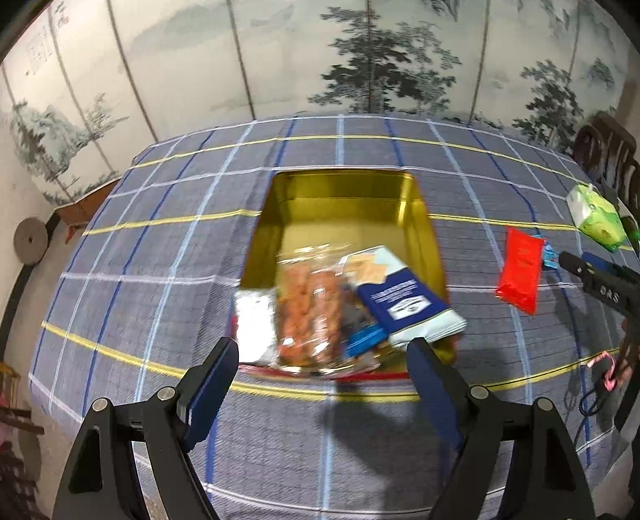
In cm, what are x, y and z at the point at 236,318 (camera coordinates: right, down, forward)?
(-6.5, 4.5, 18.8)

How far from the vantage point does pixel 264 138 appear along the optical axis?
1.564ft

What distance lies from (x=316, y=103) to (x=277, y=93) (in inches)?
6.55

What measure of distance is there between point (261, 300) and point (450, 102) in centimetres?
113.4

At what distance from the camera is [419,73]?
74.6cm

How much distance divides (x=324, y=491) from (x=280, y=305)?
0.534ft

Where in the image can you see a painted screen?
(281, 51)

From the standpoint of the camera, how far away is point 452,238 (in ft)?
0.942

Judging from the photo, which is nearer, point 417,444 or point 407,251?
point 417,444

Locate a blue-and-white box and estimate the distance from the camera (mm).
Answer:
[402,297], 189 mm

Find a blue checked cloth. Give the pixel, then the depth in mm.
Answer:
[156,247], 320 mm

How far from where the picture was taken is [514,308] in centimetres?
22.3

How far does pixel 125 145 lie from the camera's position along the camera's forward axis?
0.960m

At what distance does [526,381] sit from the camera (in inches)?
6.86

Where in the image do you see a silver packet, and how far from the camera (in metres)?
(254, 322), 0.185 metres

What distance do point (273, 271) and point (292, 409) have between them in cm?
14.6

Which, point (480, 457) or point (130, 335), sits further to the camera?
point (130, 335)

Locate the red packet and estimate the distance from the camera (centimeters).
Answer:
(521, 272), 23.0 centimeters

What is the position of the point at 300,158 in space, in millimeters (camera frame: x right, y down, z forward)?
(-34, -172, 412)

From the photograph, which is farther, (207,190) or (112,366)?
(207,190)

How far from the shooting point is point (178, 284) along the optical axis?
27.7cm

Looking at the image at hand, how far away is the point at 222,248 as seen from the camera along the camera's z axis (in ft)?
0.998

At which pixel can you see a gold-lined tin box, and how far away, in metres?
(419,222), 0.274 metres
